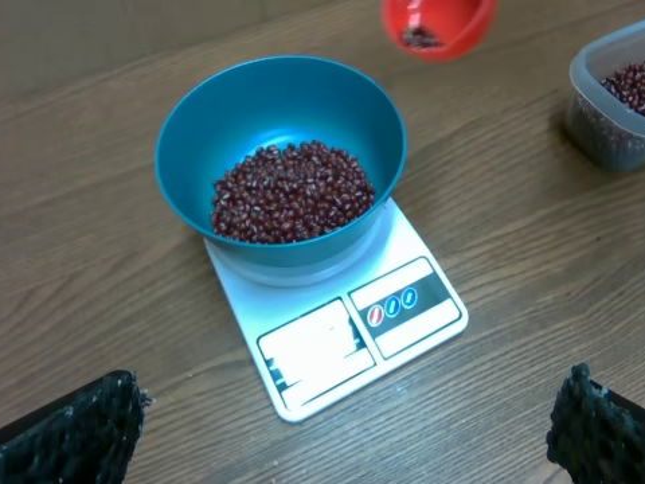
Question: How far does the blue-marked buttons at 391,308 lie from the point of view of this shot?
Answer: 318 mm.

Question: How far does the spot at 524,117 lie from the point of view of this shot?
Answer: 429 mm.

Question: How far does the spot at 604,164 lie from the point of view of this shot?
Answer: 383 mm.

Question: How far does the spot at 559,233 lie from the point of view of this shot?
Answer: 359 mm.

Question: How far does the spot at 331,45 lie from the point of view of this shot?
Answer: 508 mm.

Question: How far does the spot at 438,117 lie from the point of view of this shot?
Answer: 437 mm.

